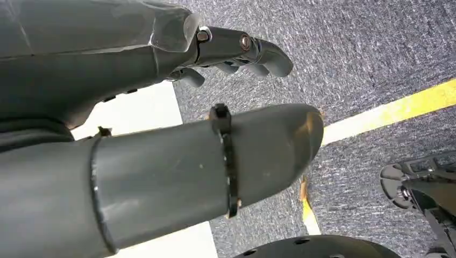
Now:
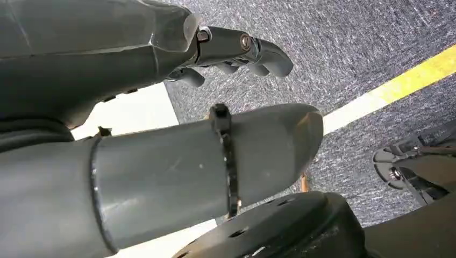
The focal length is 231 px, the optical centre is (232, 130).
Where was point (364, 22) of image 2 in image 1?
[392, 29]
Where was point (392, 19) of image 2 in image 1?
[424, 30]
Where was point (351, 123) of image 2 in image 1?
[362, 133]
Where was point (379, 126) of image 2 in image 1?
[391, 140]
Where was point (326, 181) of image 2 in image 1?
[326, 189]
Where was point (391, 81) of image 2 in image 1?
[412, 96]
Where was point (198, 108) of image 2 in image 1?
[201, 97]
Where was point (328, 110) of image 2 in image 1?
[339, 117]
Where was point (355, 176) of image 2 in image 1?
[358, 188]
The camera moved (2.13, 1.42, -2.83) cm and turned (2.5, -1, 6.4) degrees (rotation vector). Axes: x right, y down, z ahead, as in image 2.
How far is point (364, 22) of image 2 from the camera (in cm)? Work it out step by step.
Same point in image 1: (392, 29)
Lens distortion: small
Without the rotation = (392, 29) rotated by (-2.5, 1, -6.4) degrees = (383, 23)
Parallax in x = 383 - 364 = 19 px
Pixels from centre = 383 - 232 = 151 px
Depth = (focal length · move right - pixels from centre · move ahead) / parallax = (231 · 2.13 - 151 · (-2.83)) / 19 = (492.03 - (-427.33)) / 19 = 919.36 / 19 = 48.4 cm
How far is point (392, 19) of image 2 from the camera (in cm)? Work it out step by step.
Same point in image 1: (424, 30)
Lens distortion: small
Without the rotation = (424, 30) rotated by (-2.5, 1, -6.4) degrees = (415, 20)
Parallax in x = 415 - 392 = 23 px
Pixels from centre = 415 - 232 = 183 px
Depth = (focal length · move right - pixels from centre · move ahead) / parallax = (231 · 2.13 - 183 · (-2.83)) / 23 = (492.03 - (-517.89)) / 23 = 1009.92 / 23 = 43.9 cm
